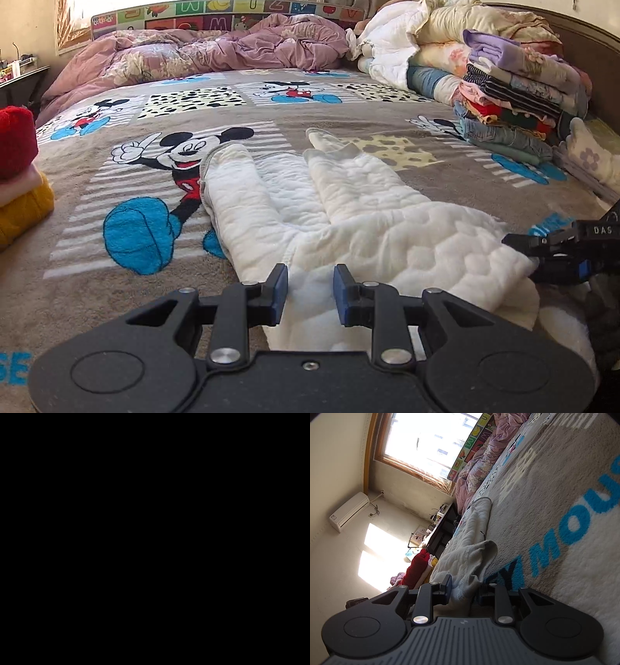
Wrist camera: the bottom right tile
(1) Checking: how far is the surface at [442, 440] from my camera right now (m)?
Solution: 1.460 meters.
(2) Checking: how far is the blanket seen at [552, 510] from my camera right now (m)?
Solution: 0.105 meters.
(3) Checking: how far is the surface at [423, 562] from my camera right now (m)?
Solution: 0.599 meters.
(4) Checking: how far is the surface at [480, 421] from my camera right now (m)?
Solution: 1.149 meters.
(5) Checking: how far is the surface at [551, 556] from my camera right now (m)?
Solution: 0.084 meters.
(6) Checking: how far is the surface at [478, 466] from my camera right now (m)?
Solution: 1.284 meters.
